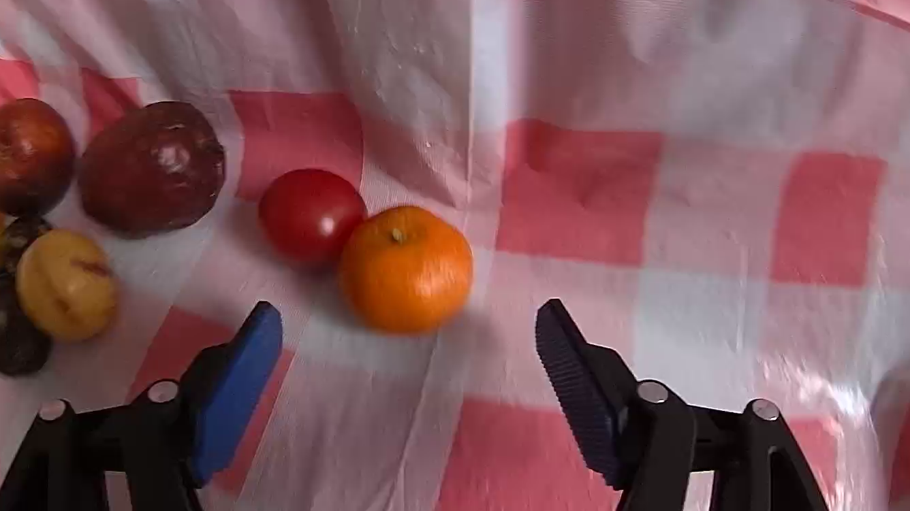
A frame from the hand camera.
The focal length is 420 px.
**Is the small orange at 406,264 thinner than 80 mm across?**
Yes

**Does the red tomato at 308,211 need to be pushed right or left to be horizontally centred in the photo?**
Right

